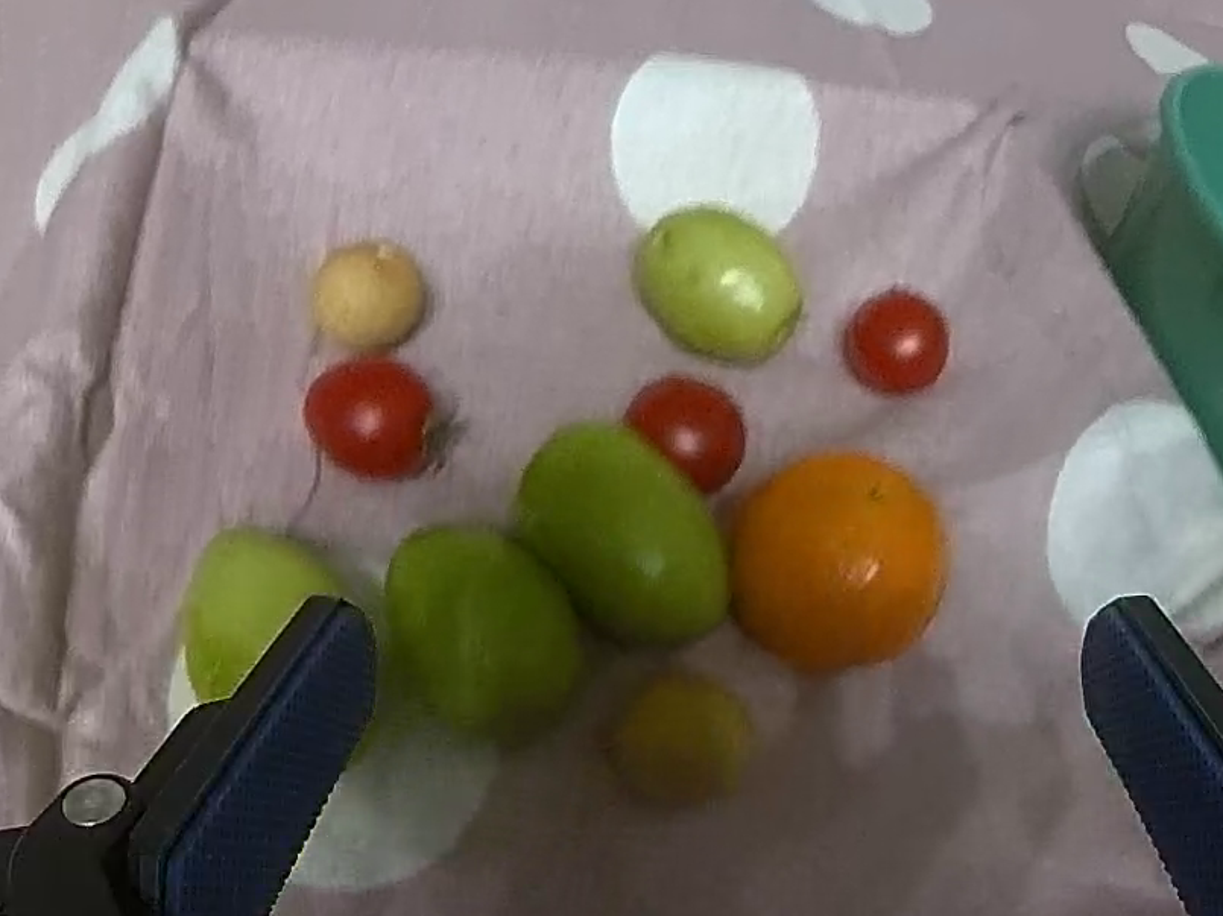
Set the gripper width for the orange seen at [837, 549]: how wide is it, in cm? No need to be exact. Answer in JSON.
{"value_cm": 4}
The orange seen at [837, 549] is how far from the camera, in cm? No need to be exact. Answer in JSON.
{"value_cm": 17}
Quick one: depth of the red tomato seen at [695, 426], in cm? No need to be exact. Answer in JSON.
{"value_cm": 20}
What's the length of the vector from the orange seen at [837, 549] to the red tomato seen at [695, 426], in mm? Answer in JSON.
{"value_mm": 46}
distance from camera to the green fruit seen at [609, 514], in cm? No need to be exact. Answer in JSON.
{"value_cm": 17}
